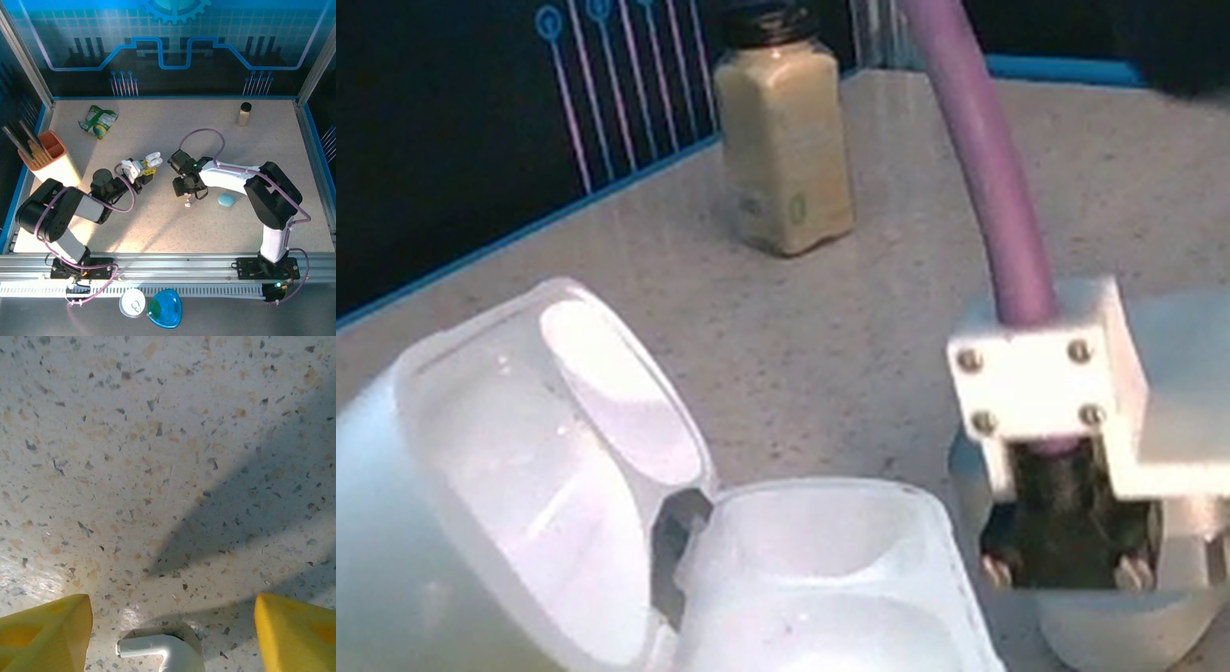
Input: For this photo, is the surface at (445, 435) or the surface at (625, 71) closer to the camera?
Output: the surface at (445, 435)
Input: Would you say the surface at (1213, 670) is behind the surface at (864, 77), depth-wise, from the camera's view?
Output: no
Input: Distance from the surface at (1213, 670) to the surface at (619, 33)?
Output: 524 mm
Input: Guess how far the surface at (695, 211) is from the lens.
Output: 626 mm
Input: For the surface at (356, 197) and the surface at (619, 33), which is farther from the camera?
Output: the surface at (619, 33)
